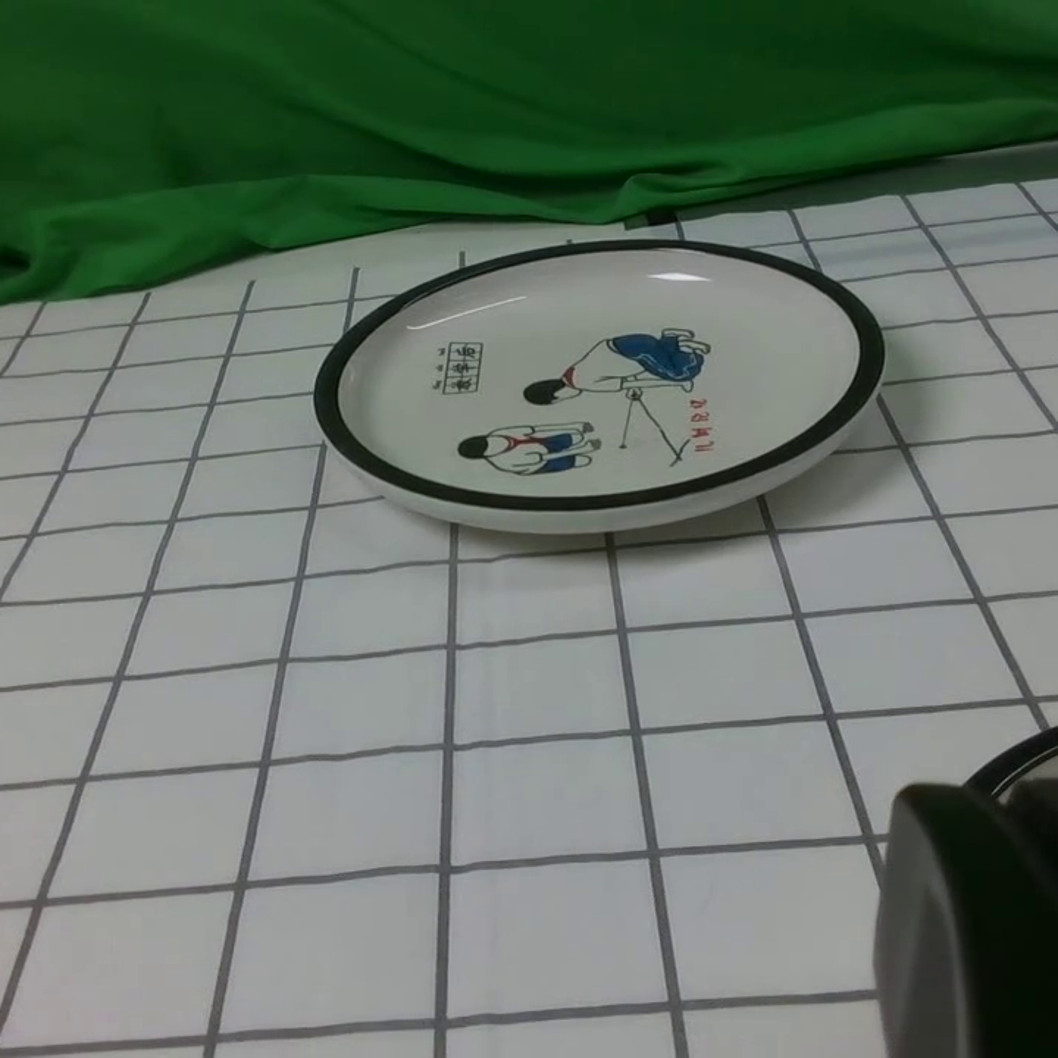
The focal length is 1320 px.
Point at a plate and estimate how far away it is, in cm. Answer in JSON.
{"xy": [598, 387], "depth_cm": 46.3}
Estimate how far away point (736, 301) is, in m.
0.49
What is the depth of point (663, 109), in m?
0.60
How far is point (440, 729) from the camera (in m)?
0.34
